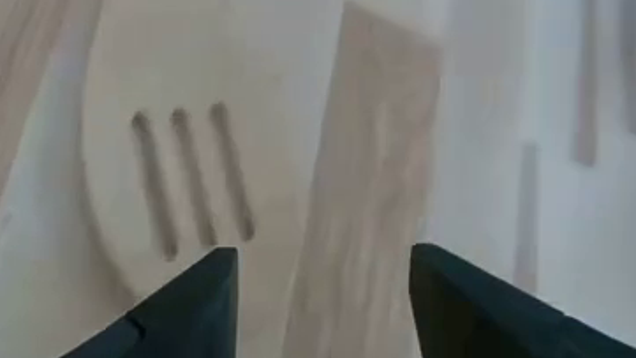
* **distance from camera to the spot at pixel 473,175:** 8.7 inches
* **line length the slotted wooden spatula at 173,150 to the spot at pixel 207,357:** 3.9 inches
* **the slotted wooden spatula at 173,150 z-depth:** 6.5 inches
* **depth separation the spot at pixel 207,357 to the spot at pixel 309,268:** 4.1 inches
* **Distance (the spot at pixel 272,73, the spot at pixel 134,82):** 1.8 inches
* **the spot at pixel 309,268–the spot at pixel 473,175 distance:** 3.1 inches
